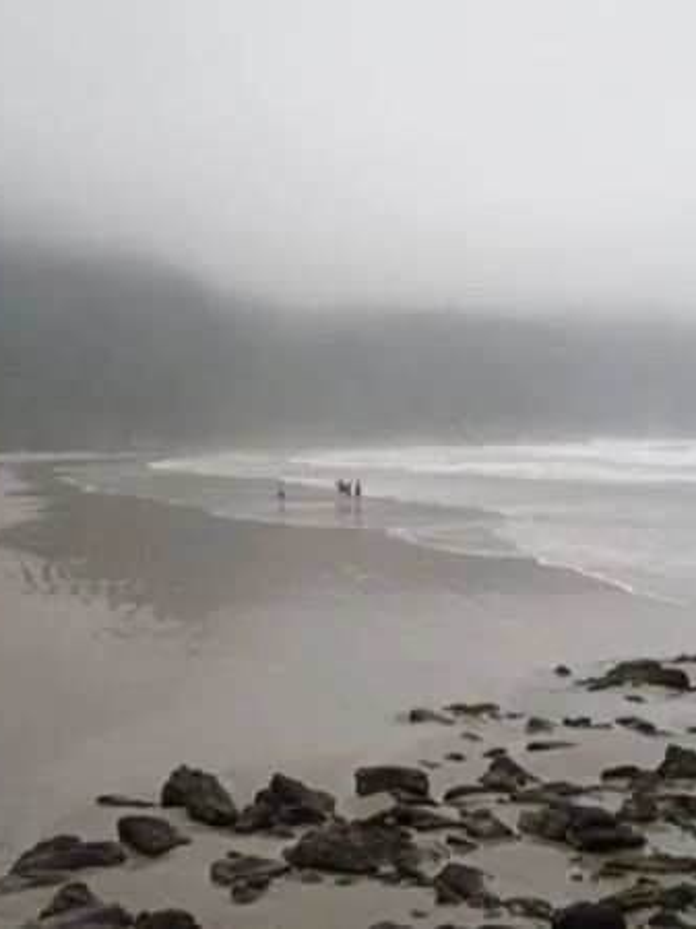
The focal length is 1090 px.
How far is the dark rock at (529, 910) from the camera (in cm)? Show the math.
Opposite edges: (502, 902), (555, 913)
Real size: about 31.0 cm
Size in pixels = sqrt((555 - 502)^2 + (913 - 902)^2) = 54 px
Distance from the camera = focal length * real size / size in pixels = 1090 * 31.0 / 54 = 625.7 cm
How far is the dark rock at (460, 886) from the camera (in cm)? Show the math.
Opposite edges: (434, 892), (496, 898)
Real size: about 37.2 cm
Size in pixels = sqrt((496 - 434)^2 + (898 - 892)^2) = 62 px
Distance from the camera = focal length * real size / size in pixels = 1090 * 37.2 / 62 = 654.0 cm
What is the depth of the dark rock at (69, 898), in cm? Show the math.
Opposite edges: (38, 916), (99, 900)
Real size: about 36.0 cm
Size in pixels = sqrt((99 - 38)^2 + (916 - 900)^2) = 63 px
Distance from the camera = focal length * real size / size in pixels = 1090 * 36.0 / 63 = 622.9 cm
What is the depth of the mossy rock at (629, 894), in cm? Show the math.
Opposite edges: (613, 905), (659, 882)
Real size: about 29.8 cm
Size in pixels = sqrt((659 - 613)^2 + (905 - 882)^2) = 51 px
Distance from the camera = focal length * real size / size in pixels = 1090 * 29.8 / 51 = 636.9 cm
